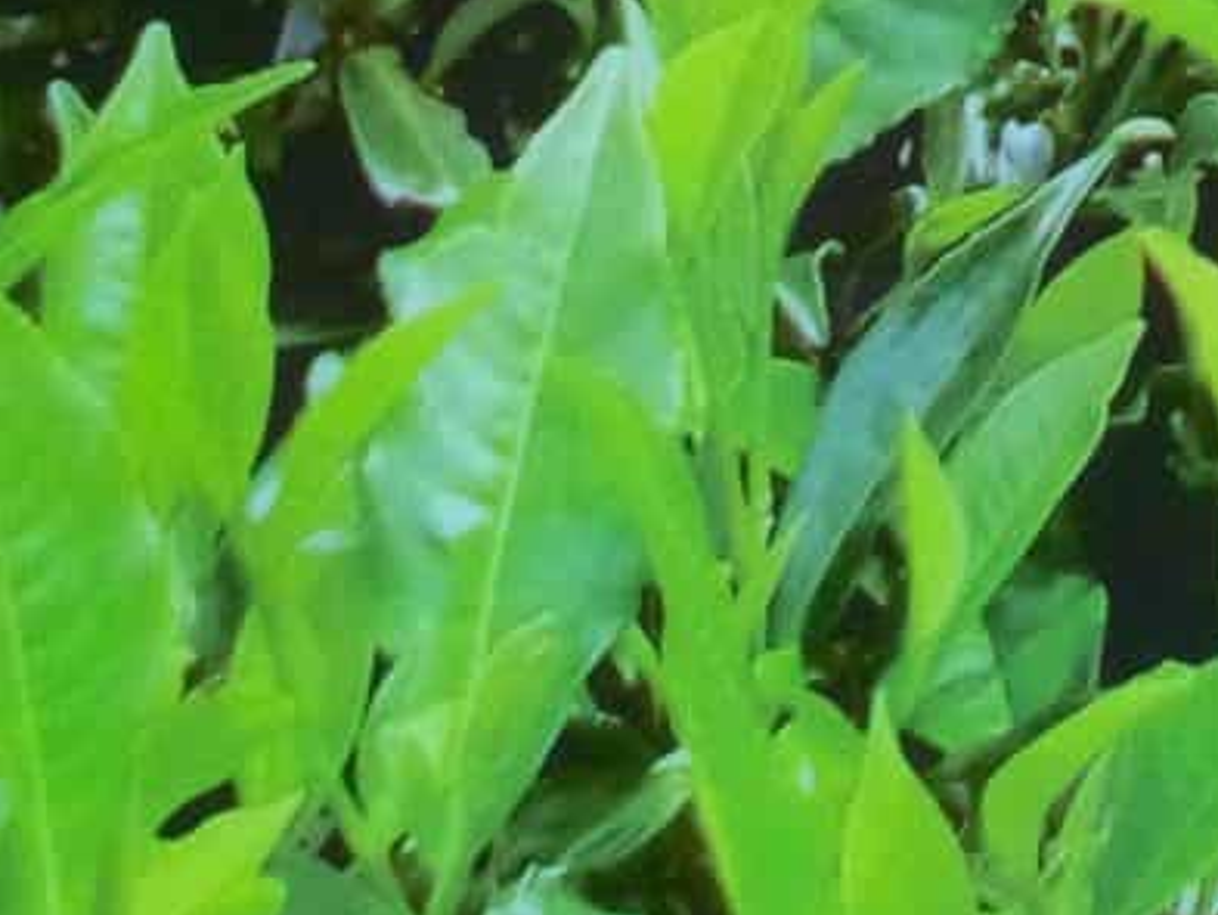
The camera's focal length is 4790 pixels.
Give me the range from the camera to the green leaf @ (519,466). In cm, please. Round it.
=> 53
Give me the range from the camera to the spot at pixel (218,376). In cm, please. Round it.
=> 52
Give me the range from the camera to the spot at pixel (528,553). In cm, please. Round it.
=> 53
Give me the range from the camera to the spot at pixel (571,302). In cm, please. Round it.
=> 53
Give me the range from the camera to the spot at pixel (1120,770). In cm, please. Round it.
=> 53
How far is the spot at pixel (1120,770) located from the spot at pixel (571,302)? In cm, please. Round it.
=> 8
